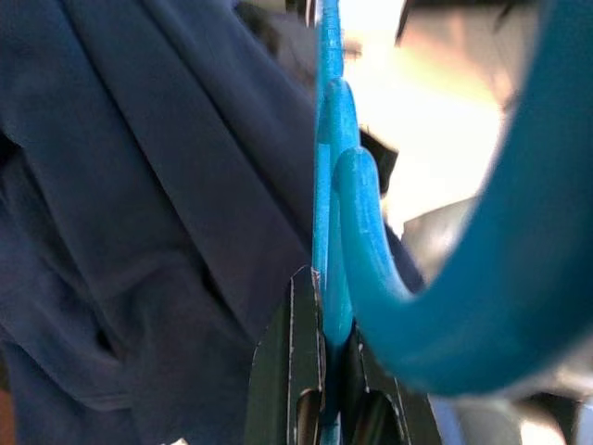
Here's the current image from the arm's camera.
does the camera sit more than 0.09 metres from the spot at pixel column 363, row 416 no
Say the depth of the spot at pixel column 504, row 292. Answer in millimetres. about 42 millimetres
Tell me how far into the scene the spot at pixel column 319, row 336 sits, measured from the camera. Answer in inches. about 2.8 inches
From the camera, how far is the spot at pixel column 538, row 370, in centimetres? about 4.2 centimetres
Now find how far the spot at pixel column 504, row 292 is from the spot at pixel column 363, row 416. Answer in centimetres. about 3.7 centimetres
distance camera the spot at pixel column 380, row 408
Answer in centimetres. about 6.4 centimetres
